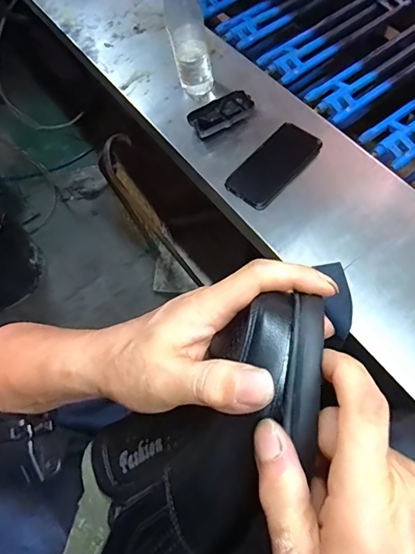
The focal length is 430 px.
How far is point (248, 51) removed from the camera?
855 mm

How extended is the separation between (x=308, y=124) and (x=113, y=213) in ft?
3.497

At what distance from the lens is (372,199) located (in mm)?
625

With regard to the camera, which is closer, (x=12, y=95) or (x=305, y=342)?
(x=305, y=342)

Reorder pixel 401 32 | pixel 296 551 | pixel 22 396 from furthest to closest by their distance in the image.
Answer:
pixel 401 32, pixel 22 396, pixel 296 551

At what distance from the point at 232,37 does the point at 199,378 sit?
2.866 ft

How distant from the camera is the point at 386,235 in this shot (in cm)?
59.6

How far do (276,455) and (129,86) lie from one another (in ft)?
2.499

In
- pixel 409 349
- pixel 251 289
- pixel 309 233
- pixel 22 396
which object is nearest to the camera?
pixel 251 289

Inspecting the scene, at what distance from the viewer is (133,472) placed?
0.879ft

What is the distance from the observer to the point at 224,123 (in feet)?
2.317

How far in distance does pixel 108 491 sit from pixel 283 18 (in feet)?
3.142

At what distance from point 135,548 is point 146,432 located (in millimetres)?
62

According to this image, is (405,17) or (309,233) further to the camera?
(405,17)

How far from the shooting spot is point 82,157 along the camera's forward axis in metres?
1.765

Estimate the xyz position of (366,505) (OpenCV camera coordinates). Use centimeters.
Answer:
(6.3, 8.8, 17.1)

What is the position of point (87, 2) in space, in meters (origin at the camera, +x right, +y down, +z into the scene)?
(-0.271, -0.624, 0.938)

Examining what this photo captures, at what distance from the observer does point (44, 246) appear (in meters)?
1.661

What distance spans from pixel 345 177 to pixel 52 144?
140.4 cm

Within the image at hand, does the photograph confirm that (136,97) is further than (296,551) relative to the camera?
Yes

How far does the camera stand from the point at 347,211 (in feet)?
2.047

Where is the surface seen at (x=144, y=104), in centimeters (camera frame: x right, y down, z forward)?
(-11.6, -31.9, 77.2)

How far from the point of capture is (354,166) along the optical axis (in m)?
0.651
